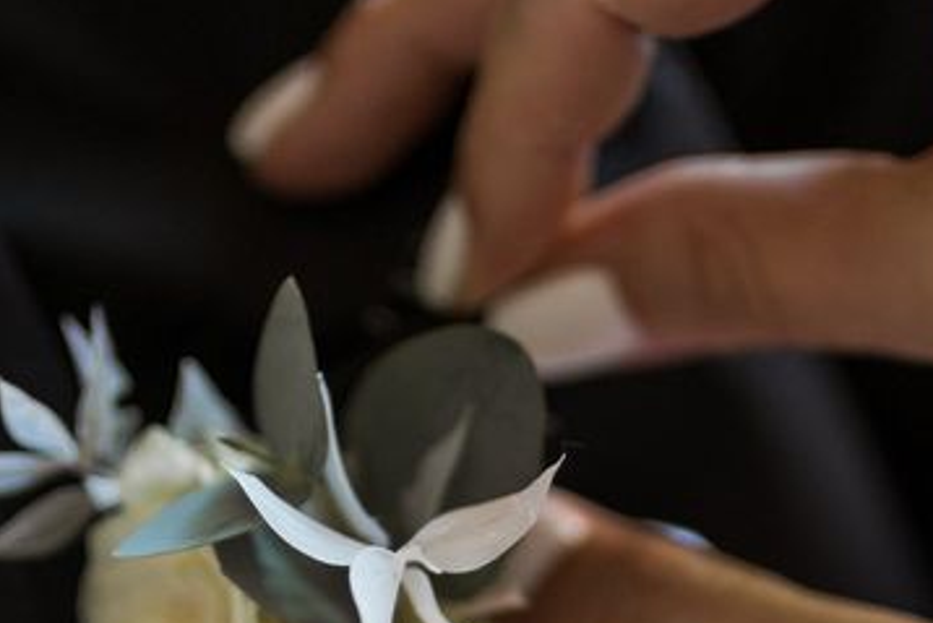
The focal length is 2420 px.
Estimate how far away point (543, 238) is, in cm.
29.1
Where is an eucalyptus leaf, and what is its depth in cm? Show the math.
Location: (433, 413)
Edges: (355, 473), (535, 371)
Size in the image = √((535 - 355)² + (473 - 371)²) = 207 px
Actual size ≈ 2.1 cm
Distance = focal length · actual size / size in the image = 2420 · 2.1 / 207 = 24.6 cm
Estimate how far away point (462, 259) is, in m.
0.29
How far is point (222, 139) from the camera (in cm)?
30.7
